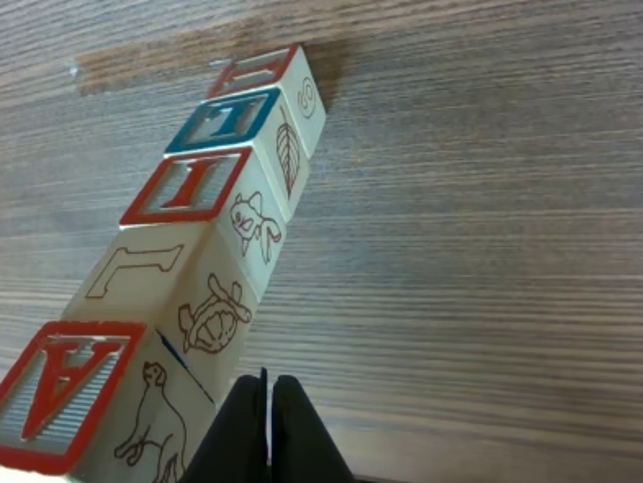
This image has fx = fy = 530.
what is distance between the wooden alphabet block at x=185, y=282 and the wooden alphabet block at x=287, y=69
approx. 0.089 m

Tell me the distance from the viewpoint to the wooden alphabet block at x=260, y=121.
approx. 0.149 m

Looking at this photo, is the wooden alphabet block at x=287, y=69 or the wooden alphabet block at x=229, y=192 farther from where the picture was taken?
the wooden alphabet block at x=287, y=69

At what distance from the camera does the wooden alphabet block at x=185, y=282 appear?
approx. 0.108 m

